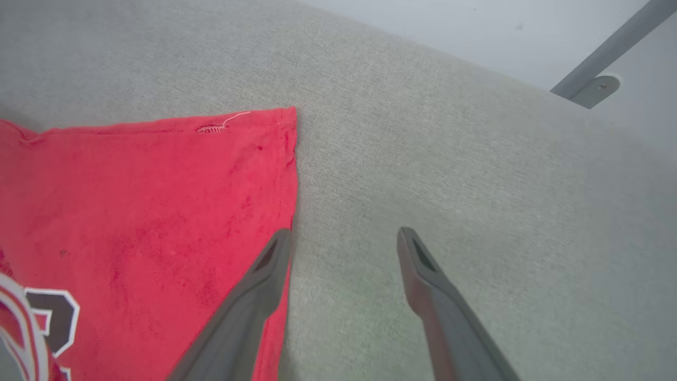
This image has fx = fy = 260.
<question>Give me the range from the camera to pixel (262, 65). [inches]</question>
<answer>About 10.0 inches from the camera.</answer>
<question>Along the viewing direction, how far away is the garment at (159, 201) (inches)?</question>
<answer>Approximately 8.2 inches.</answer>
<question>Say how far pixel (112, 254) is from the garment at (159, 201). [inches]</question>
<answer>It comes to 2.0 inches.</answer>
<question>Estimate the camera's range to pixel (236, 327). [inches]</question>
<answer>Somewhere near 2.5 inches.</answer>
